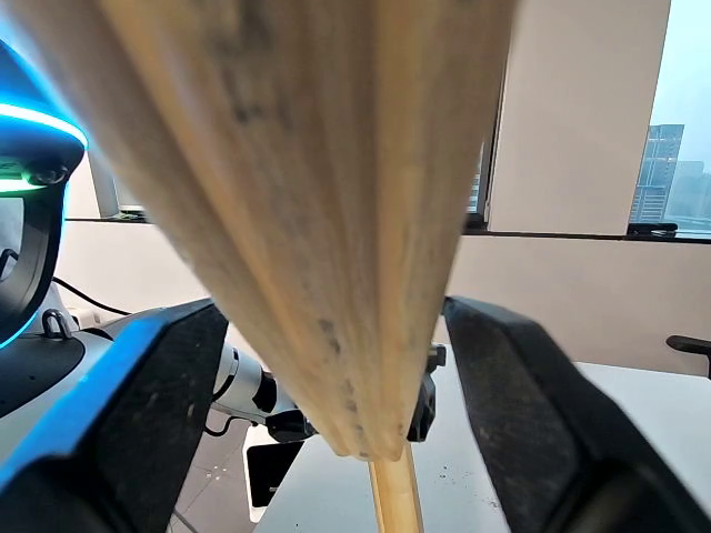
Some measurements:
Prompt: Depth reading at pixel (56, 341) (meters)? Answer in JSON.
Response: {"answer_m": 0.241}

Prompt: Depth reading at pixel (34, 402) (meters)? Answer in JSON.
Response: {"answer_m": 0.193}

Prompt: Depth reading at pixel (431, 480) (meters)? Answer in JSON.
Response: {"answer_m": 0.490}

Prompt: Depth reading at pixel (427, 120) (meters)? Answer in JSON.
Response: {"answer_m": 0.047}

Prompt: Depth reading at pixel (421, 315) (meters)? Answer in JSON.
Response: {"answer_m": 0.067}

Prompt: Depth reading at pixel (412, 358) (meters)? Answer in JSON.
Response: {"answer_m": 0.077}

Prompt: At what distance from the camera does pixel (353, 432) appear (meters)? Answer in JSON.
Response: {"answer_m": 0.102}

